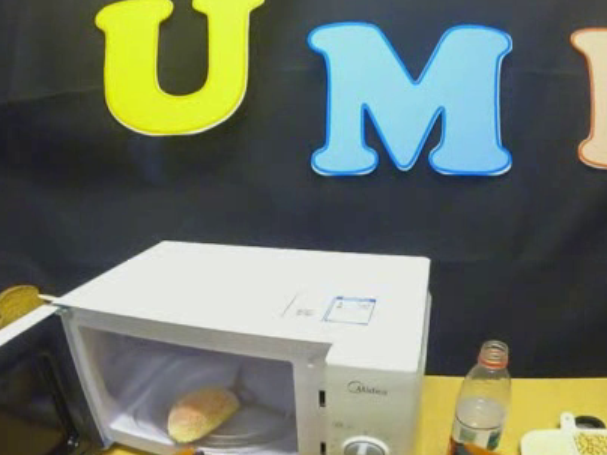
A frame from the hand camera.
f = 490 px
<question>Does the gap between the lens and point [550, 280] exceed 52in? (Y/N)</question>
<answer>N</answer>
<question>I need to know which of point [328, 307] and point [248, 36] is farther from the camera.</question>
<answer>point [248, 36]</answer>
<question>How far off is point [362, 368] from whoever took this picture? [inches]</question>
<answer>roughly 14.6in</answer>
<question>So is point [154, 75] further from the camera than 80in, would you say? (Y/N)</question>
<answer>N</answer>
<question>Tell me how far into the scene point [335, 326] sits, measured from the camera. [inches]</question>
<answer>roughly 17.0in</answer>
